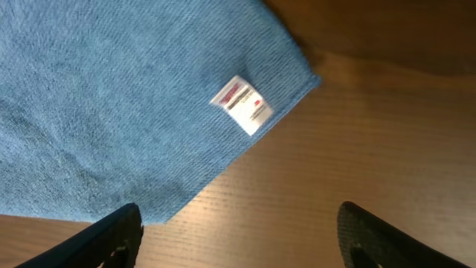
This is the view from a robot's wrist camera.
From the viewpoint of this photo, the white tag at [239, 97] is 14.3 cm away.
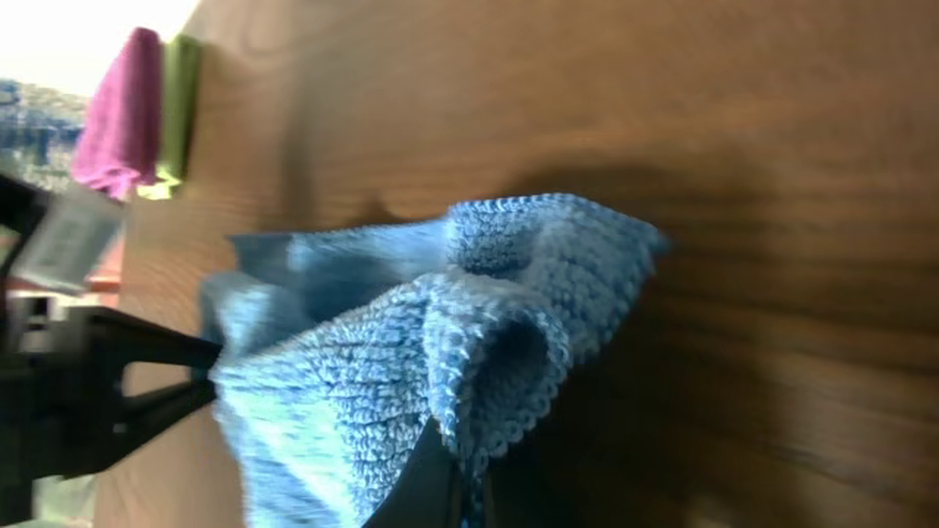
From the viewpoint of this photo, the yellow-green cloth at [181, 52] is 45.2 cm away.
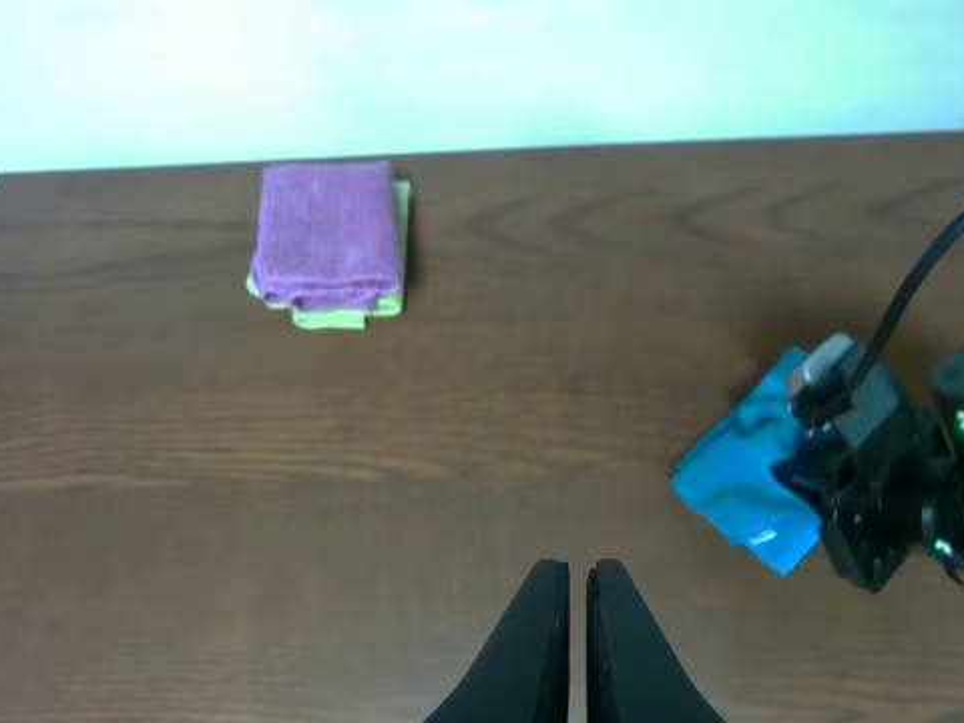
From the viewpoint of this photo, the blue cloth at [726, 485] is 46.8 cm away.
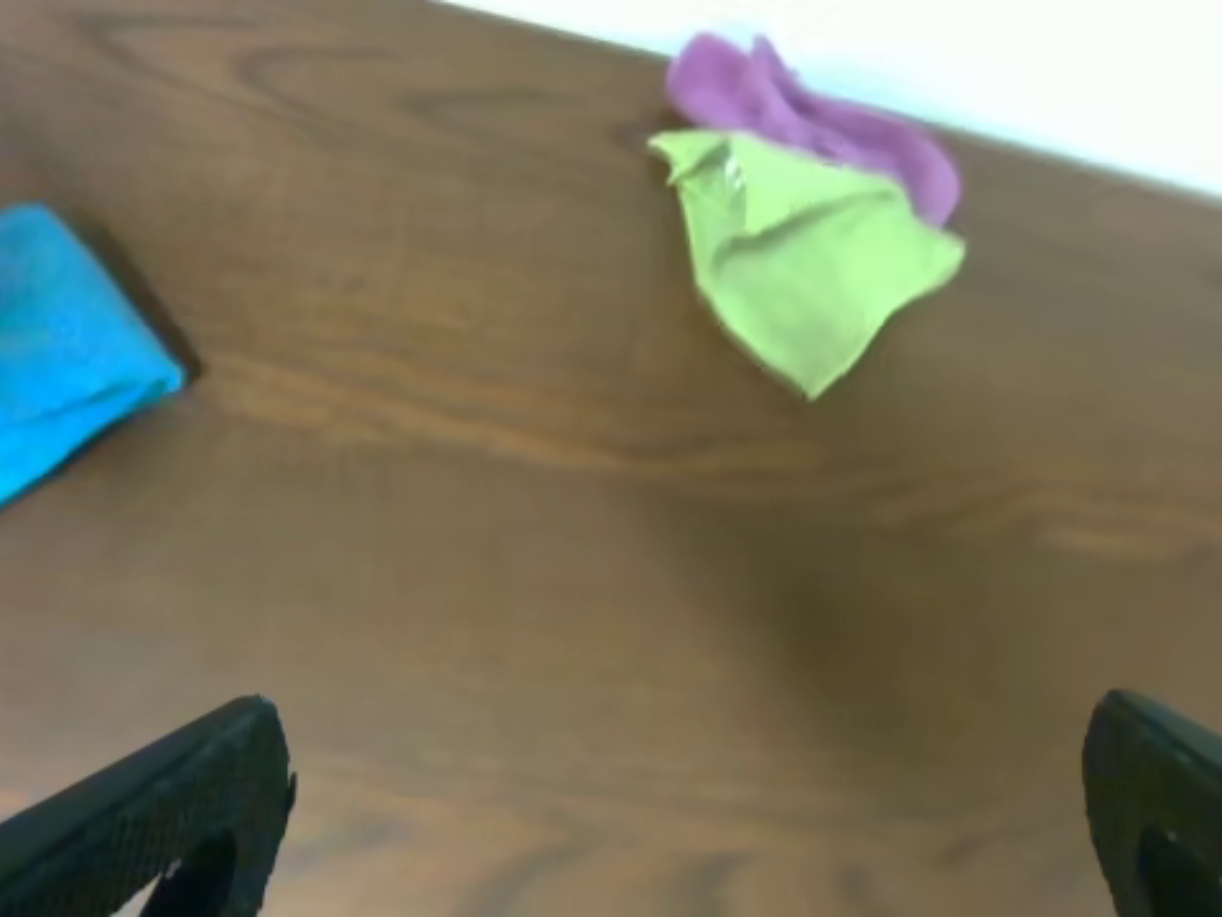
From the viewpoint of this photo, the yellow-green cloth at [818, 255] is 49.4 cm away.
